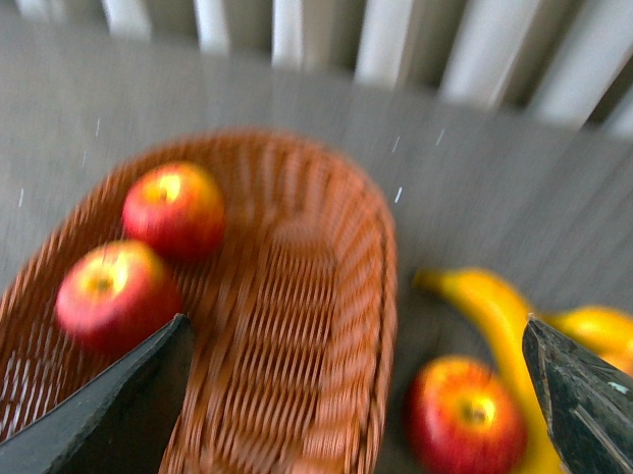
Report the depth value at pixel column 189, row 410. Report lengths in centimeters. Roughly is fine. About 25 cm
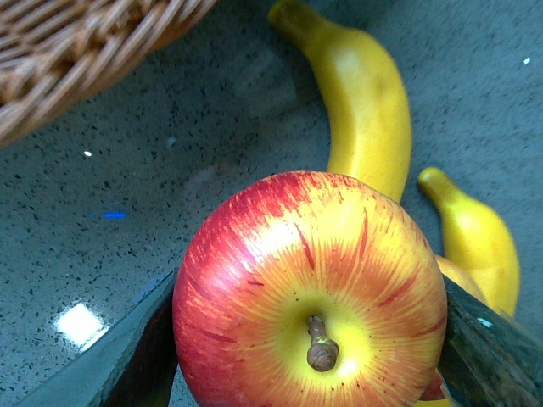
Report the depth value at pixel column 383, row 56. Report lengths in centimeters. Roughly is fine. About 16 cm
